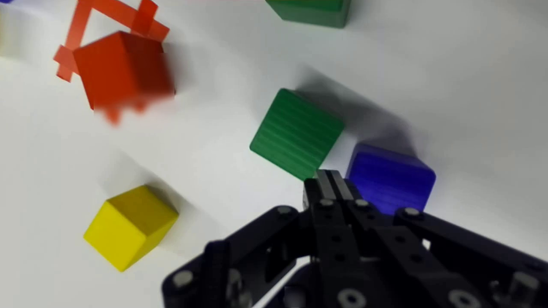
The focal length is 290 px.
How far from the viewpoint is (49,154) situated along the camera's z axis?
0.319m

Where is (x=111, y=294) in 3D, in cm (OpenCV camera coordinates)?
(-18.4, 16.0, 33.1)

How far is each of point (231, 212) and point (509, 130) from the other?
0.228m

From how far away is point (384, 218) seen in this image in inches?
4.60

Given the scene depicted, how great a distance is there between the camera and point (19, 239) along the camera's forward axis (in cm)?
35.2

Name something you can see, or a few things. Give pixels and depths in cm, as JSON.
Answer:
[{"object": "blue cube", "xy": [390, 179], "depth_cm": 18.6}, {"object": "green cube", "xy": [297, 134], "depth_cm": 19.6}, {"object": "red tape grid", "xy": [117, 12], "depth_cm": 26.9}]

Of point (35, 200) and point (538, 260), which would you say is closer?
point (538, 260)

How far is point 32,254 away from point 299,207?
0.336 meters

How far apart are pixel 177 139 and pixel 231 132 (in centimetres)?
5.6

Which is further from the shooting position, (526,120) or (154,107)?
(154,107)

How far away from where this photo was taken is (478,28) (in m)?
0.204

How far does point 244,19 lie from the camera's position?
24.1 cm

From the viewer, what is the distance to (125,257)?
9.90 inches

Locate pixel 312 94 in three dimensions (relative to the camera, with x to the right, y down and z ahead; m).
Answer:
(0.031, -0.048, 0.239)

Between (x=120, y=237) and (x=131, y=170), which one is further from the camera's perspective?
(x=131, y=170)

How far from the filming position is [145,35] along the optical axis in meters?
0.266

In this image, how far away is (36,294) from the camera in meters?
0.362

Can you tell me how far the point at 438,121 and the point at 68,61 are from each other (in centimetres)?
34.3
